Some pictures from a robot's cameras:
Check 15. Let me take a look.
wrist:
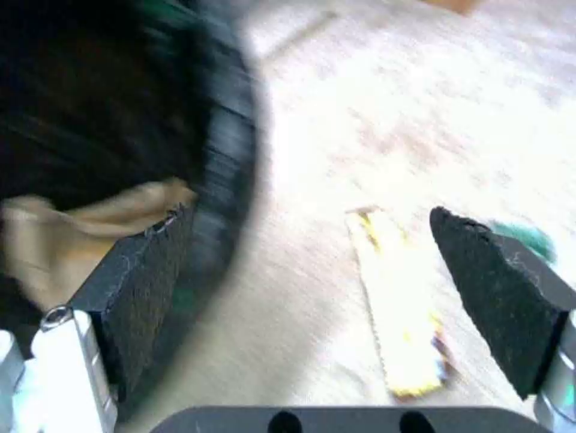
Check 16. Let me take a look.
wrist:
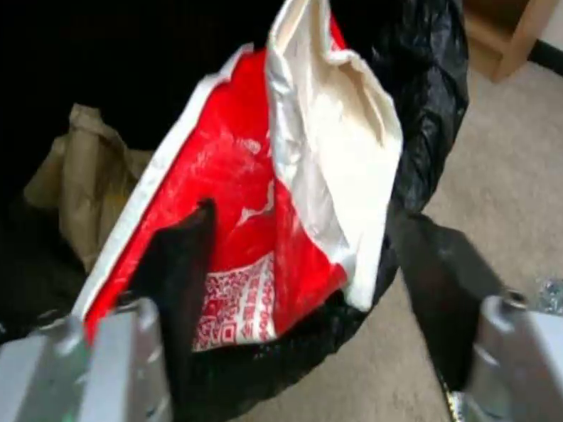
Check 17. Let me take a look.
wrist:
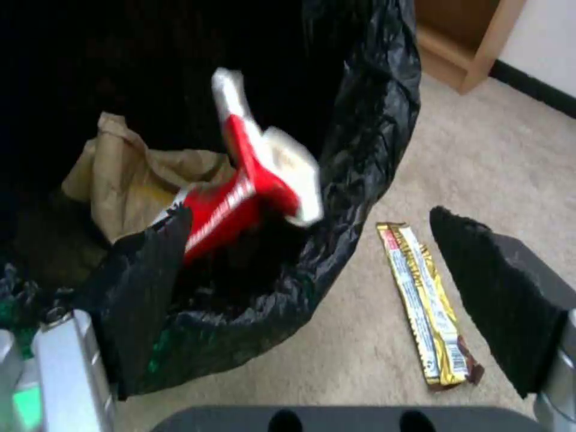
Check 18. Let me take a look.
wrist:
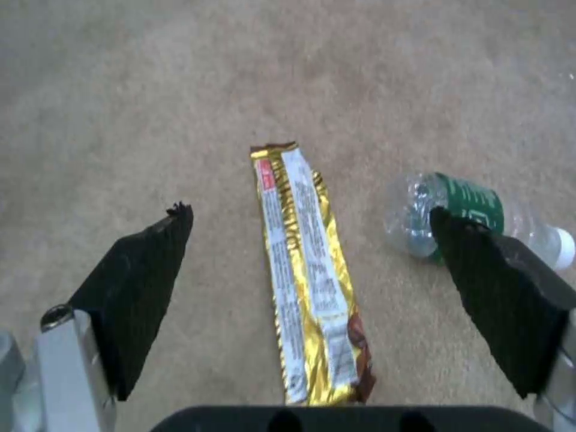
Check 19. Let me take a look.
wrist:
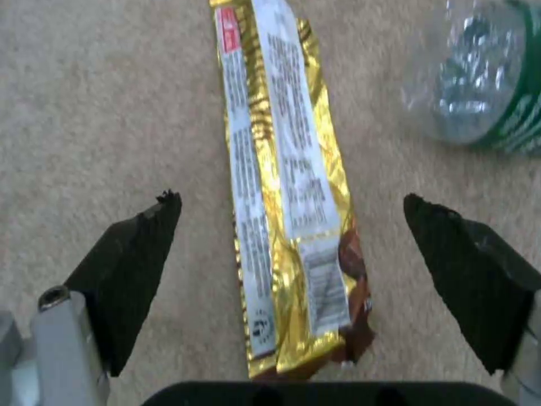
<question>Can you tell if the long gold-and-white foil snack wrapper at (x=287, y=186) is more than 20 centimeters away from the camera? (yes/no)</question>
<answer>No</answer>
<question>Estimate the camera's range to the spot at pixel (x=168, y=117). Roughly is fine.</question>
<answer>About 17 centimeters</answer>
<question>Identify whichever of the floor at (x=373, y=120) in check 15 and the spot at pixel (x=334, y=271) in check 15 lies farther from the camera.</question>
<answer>The floor at (x=373, y=120) in check 15</answer>
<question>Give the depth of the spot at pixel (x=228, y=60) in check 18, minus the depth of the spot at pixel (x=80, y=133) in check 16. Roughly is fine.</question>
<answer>16 centimeters</answer>
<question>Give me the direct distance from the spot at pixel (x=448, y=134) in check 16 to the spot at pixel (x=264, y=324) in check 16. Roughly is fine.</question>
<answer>About 11 centimeters</answer>
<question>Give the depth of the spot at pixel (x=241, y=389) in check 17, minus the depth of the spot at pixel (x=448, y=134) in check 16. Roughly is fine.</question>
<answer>12 centimeters</answer>
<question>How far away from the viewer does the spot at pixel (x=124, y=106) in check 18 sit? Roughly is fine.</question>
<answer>About 31 centimeters</answer>
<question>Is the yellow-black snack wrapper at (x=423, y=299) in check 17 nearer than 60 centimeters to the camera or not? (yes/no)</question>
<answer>Yes</answer>
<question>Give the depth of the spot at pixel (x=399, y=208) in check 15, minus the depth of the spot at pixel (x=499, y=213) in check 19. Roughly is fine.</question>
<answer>28 centimeters</answer>
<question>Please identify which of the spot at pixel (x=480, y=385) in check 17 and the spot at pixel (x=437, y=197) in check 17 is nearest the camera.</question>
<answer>The spot at pixel (x=480, y=385) in check 17</answer>
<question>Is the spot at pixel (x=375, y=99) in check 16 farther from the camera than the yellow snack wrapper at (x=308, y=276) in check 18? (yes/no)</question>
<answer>No</answer>
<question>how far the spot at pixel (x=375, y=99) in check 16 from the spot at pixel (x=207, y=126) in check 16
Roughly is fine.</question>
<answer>About 7 centimeters</answer>
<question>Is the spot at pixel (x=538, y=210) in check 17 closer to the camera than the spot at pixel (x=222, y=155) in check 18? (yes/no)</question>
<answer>No</answer>
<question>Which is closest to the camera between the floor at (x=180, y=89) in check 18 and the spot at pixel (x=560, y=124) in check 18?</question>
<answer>The floor at (x=180, y=89) in check 18</answer>
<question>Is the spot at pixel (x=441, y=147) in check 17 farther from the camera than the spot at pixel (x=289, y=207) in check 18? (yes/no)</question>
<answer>Yes</answer>
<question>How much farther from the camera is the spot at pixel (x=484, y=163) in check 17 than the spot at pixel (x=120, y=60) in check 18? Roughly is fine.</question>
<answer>34 centimeters</answer>
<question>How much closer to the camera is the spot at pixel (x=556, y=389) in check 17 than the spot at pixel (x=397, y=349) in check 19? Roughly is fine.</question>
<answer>7 centimeters</answer>
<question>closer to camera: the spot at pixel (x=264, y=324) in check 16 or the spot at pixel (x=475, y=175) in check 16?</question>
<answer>The spot at pixel (x=264, y=324) in check 16</answer>
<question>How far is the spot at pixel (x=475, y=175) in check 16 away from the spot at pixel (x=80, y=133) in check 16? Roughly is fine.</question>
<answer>About 61 centimeters</answer>
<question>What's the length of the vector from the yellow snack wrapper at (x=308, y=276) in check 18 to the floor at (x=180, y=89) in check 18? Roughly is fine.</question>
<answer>About 22 centimeters</answer>
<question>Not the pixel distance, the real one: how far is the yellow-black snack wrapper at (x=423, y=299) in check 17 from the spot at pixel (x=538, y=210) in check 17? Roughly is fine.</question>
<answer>About 41 centimeters</answer>
